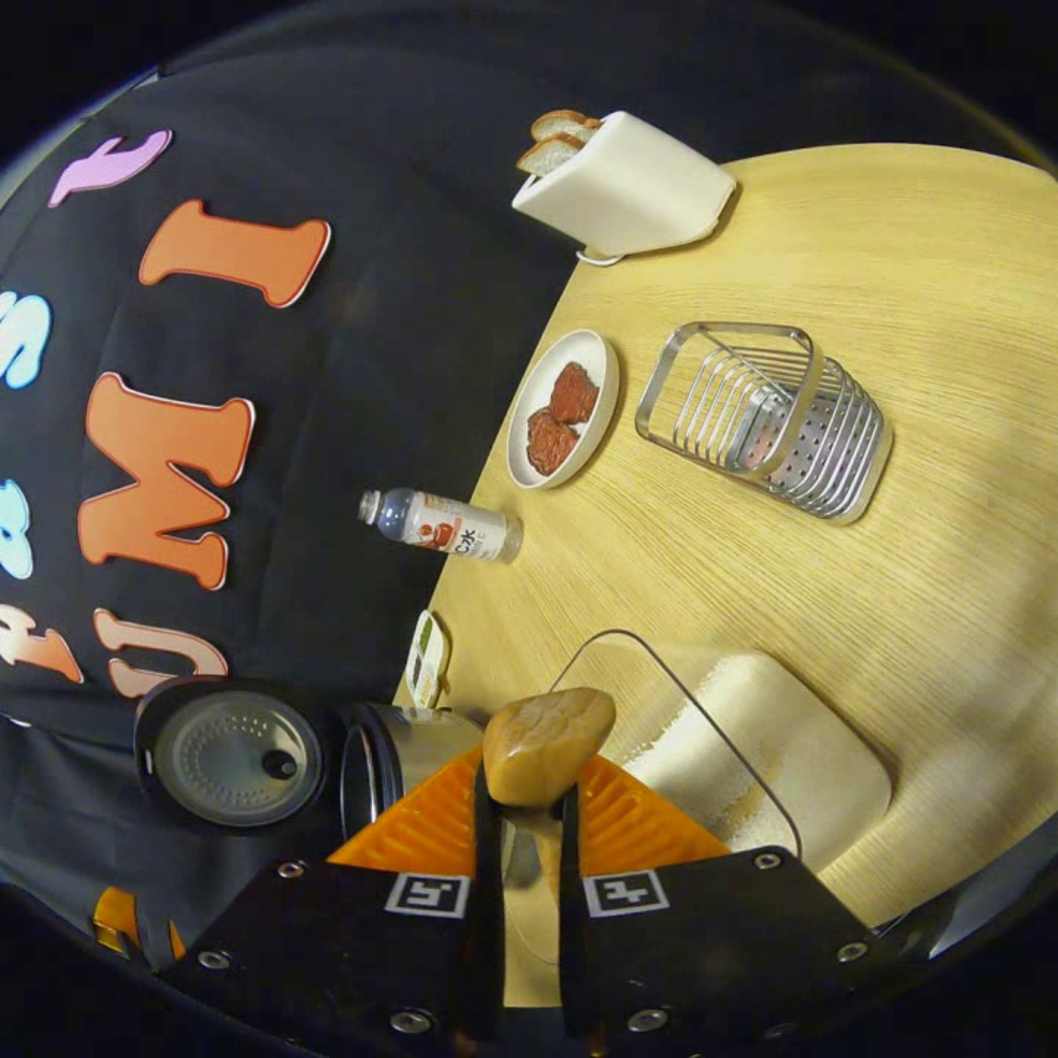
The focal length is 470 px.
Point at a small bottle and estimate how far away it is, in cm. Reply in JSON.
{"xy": [444, 525], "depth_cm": 50.6}
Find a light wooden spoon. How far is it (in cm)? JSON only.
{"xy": [544, 742], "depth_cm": 9.7}
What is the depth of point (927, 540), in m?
0.17
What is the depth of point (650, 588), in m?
0.35
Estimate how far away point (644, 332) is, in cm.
42.7
